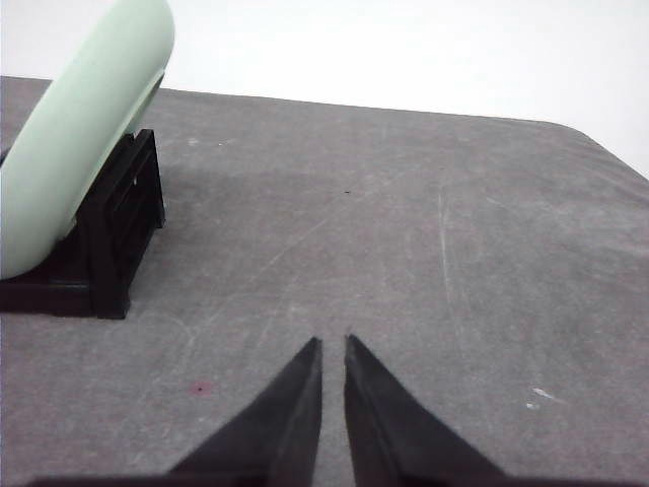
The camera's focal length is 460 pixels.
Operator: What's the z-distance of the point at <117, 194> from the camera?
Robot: roughly 27.0 centimetres
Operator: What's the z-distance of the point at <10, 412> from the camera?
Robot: roughly 22.6 centimetres
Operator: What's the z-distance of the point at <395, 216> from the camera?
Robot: roughly 43.3 centimetres
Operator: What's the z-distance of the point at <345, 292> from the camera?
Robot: roughly 33.2 centimetres
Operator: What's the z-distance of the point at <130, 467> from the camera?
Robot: roughly 21.0 centimetres
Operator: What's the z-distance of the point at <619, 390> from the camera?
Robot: roughly 28.0 centimetres
